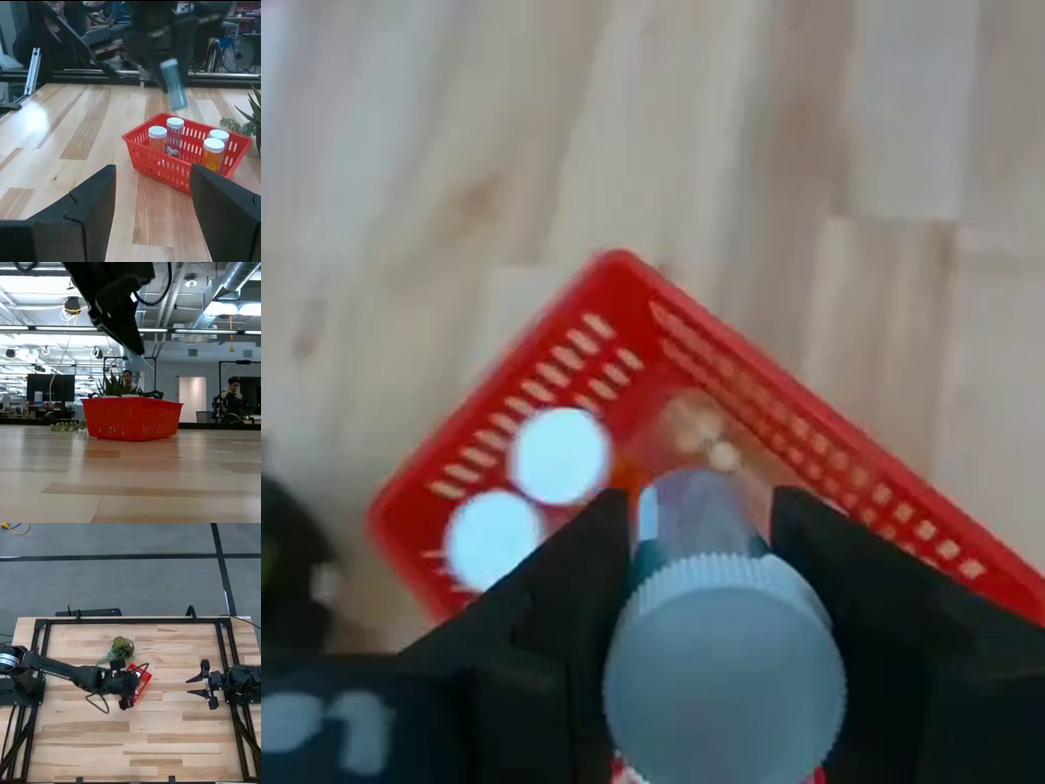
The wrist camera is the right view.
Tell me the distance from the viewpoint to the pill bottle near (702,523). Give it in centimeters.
8.8 cm
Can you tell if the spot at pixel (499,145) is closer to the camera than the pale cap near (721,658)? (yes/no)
no
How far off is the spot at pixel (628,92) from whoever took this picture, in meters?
0.312 m
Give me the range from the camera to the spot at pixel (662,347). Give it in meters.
0.241 m
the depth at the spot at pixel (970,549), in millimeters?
167 mm
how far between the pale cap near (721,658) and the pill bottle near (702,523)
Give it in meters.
0.020 m
